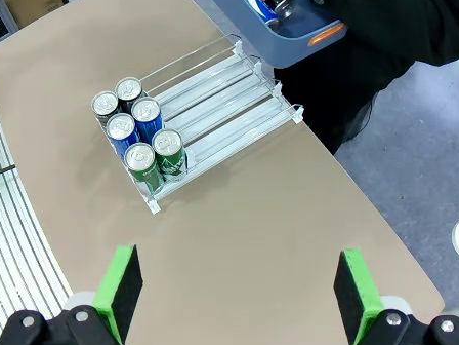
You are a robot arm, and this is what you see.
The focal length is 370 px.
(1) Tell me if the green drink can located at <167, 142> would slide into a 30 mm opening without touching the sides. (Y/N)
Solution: N
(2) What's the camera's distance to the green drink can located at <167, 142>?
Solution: 613 mm
